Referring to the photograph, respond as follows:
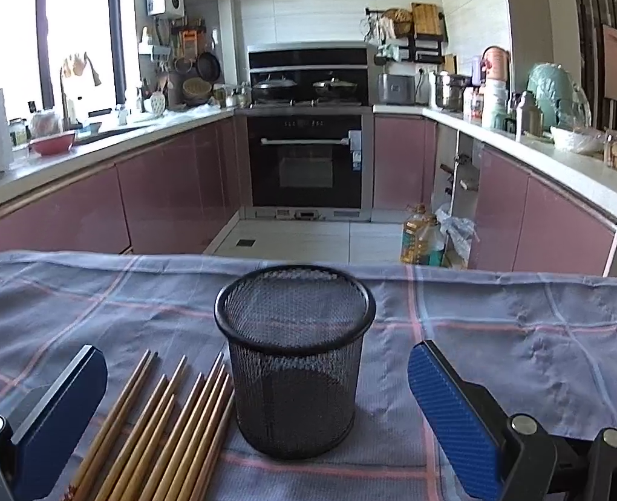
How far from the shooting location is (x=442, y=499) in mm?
173

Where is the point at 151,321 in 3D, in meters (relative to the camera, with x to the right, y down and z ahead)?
(-0.153, 0.071, 0.339)

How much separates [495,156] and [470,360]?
105.9 cm

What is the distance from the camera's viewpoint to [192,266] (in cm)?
42.2

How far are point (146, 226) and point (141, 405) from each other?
1220 millimetres

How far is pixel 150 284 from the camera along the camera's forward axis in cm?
39.4

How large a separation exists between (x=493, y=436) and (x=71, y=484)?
23.8 cm

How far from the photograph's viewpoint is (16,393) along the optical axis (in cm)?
22.5

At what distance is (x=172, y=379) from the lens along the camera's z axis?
269 mm

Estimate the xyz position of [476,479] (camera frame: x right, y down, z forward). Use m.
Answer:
(0.042, 0.053, 0.069)

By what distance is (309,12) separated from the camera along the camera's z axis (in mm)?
2480

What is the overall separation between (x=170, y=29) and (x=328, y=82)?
1277 millimetres

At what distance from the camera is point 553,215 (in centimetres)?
74.0

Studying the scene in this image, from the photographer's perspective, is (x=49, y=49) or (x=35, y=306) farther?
(x=49, y=49)

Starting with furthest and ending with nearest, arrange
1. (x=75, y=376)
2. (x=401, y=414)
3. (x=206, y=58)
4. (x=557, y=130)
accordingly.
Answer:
1. (x=206, y=58)
2. (x=557, y=130)
3. (x=401, y=414)
4. (x=75, y=376)

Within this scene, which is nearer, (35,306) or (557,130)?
(35,306)

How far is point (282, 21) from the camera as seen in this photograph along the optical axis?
2.525 metres

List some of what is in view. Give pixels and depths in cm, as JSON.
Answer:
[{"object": "cup", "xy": [294, 359], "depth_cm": 17.5}, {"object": "cloth", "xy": [525, 348], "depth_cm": 29.1}]
